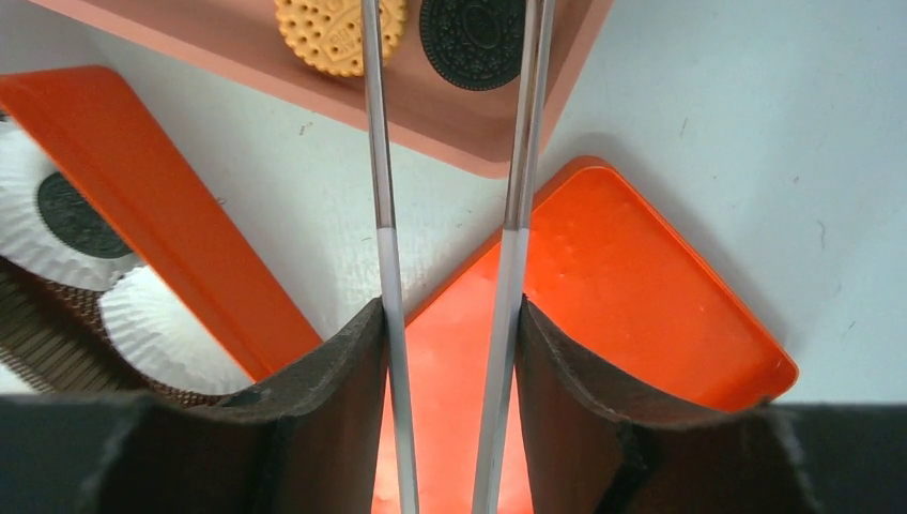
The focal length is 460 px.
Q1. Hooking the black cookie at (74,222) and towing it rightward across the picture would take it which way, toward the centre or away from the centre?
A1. toward the centre

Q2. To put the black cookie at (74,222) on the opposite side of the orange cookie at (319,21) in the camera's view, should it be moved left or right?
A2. right

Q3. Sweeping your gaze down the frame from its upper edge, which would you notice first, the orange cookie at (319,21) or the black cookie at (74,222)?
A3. the orange cookie

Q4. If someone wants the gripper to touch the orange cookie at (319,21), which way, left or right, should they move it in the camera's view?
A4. left

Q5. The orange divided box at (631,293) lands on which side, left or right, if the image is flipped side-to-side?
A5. left

